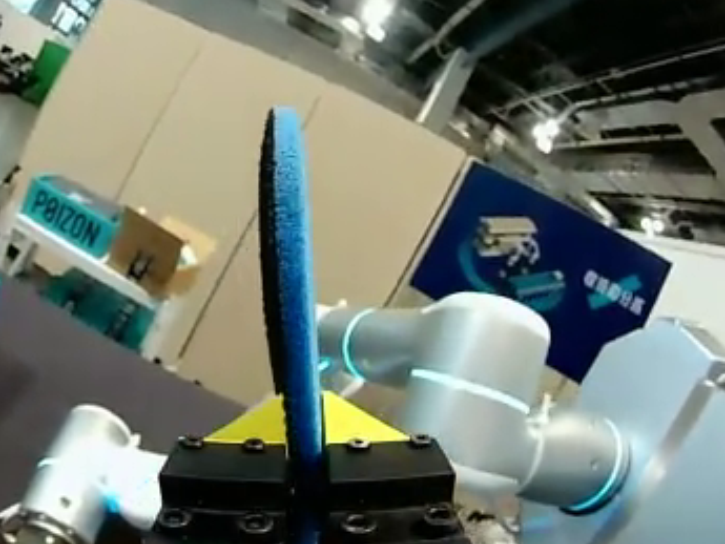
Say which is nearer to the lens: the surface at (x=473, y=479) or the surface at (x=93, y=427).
The surface at (x=473, y=479)

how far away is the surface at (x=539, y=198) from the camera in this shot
1.8 m

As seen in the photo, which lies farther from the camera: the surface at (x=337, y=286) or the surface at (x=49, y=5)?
The surface at (x=49, y=5)

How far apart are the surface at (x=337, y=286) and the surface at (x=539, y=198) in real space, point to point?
1.1 m

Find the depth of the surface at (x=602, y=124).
6.8 m

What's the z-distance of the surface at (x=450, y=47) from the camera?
7.3 m

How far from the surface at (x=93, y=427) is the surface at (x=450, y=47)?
8.3 m

